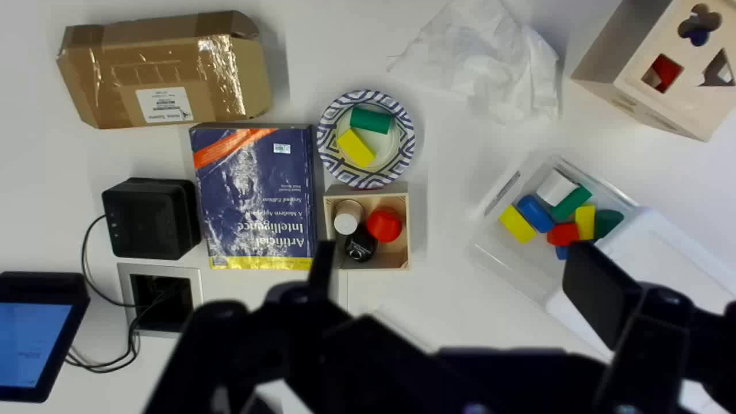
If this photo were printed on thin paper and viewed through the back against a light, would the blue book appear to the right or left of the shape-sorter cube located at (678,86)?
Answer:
Right.
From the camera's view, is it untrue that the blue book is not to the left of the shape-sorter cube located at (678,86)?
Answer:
Yes.
